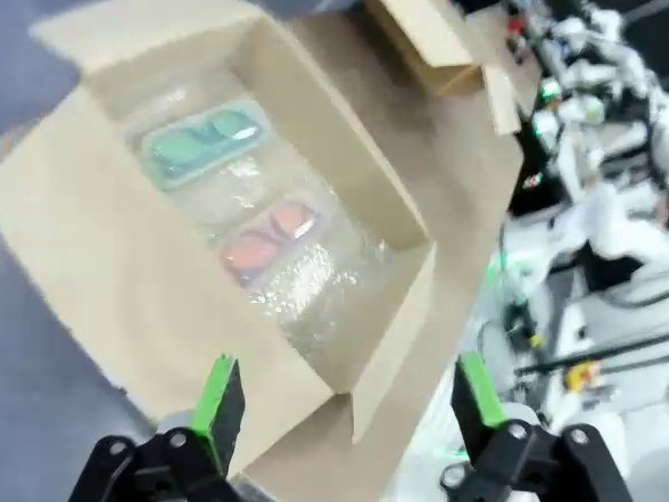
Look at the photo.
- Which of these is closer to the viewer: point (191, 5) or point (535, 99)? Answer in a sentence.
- When point (191, 5) and point (535, 99) are compared by distance to the camera, the closer is point (191, 5).
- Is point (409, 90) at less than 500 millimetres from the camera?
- no
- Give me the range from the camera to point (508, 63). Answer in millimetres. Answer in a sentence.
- The camera is separated from point (508, 63) by 2027 millimetres.
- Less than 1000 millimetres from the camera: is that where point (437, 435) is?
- yes
